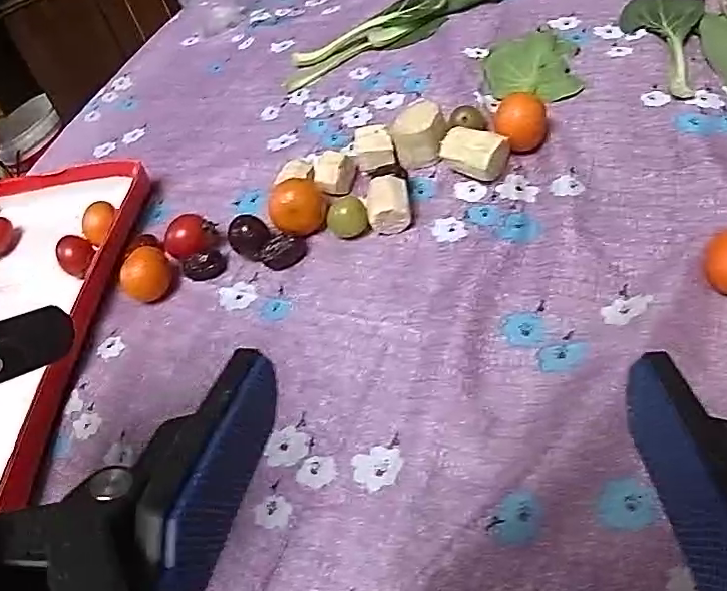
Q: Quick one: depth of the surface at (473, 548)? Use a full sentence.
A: The surface at (473, 548) has a depth from the camera of 0.235 meters.
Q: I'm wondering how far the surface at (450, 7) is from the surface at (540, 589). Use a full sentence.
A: distance from the surface at (540, 589) to the surface at (450, 7) is roughly 0.486 meters
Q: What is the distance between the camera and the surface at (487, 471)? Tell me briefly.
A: The surface at (487, 471) sits 0.256 meters from the camera.
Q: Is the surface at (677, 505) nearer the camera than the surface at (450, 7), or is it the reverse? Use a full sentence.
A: Of the surface at (450, 7) and the surface at (677, 505), the one nearer the lens is the surface at (677, 505).
